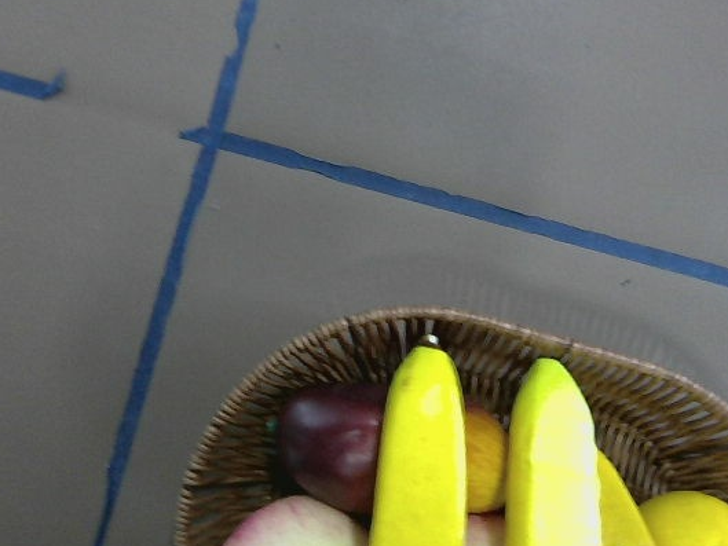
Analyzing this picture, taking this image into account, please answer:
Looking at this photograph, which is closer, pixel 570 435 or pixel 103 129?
pixel 570 435

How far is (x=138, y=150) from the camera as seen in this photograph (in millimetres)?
350

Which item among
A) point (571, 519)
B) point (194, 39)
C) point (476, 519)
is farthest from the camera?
point (194, 39)

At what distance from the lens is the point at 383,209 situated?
1.151 ft

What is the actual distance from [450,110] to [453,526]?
214mm

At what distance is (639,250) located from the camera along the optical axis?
352 mm

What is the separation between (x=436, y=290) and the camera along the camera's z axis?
351 millimetres

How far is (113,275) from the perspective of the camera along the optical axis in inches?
13.83

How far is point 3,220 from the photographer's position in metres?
0.350

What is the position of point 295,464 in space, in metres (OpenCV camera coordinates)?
(-0.033, 0.091, 0.303)

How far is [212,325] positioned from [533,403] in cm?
17.5

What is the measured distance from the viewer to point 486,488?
0.297 meters

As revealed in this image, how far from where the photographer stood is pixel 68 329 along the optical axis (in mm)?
352

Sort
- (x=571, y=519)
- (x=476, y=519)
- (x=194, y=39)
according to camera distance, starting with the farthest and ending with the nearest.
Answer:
(x=194, y=39)
(x=476, y=519)
(x=571, y=519)

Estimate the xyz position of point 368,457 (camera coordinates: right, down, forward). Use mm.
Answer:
(2, 83, 287)

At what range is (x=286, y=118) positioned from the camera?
13.76 inches

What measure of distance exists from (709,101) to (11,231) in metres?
0.391

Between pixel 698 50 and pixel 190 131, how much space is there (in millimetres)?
284

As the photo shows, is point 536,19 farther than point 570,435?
Yes

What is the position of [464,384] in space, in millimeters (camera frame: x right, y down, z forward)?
(55, 61, 344)

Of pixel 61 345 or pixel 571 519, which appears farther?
pixel 61 345

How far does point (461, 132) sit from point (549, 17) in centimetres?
8.0

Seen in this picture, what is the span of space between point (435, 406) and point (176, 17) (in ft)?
0.818
